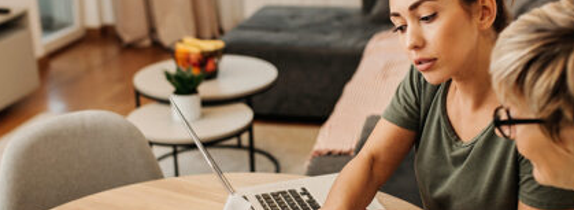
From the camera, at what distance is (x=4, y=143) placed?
356 centimetres

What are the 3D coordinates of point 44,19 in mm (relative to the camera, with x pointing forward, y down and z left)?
(5252, -579, 1652)

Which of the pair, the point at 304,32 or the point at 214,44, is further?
the point at 304,32

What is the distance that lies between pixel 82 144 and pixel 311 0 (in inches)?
144

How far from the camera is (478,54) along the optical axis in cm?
139

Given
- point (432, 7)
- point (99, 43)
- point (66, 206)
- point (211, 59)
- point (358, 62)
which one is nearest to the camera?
point (432, 7)

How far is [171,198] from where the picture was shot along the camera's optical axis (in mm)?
1624

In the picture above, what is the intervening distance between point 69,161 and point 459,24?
98 cm

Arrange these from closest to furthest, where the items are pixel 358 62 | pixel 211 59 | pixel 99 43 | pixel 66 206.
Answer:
pixel 66 206 < pixel 211 59 < pixel 358 62 < pixel 99 43

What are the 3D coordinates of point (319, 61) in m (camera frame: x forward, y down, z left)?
(3.72, -0.21, -0.16)

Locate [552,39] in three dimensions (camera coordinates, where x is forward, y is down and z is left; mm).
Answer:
(856, -74, -298)

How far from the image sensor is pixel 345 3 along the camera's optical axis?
528cm

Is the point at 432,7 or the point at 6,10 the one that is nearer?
the point at 432,7

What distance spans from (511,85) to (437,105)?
0.58m

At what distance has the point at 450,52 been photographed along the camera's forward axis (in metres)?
1.34

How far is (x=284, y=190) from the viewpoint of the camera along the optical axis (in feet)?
5.20

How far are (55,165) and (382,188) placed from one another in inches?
36.9

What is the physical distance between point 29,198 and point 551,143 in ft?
4.01

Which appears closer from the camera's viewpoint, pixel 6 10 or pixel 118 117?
pixel 118 117

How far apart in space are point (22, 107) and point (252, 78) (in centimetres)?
155

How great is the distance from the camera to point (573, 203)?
4.14 ft

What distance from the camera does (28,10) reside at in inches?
161

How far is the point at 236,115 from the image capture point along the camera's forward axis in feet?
9.43
